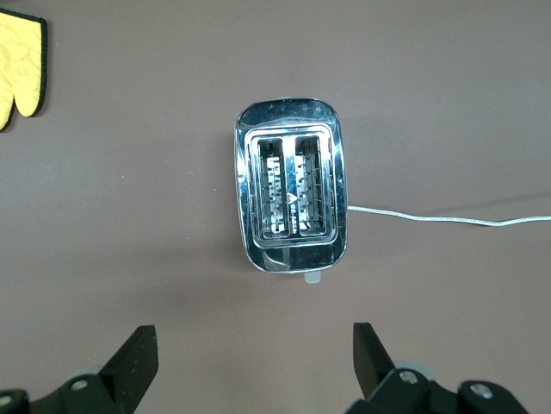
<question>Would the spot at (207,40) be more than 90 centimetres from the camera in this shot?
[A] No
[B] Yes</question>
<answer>A</answer>
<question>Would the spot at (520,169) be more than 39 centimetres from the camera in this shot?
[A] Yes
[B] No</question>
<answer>A</answer>
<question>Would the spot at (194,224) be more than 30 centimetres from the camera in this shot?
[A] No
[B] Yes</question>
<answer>B</answer>
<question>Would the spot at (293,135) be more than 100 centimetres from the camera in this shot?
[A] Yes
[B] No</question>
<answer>B</answer>
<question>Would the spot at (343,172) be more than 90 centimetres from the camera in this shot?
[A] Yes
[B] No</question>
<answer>B</answer>
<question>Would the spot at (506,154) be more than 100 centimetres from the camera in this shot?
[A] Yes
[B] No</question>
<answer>B</answer>
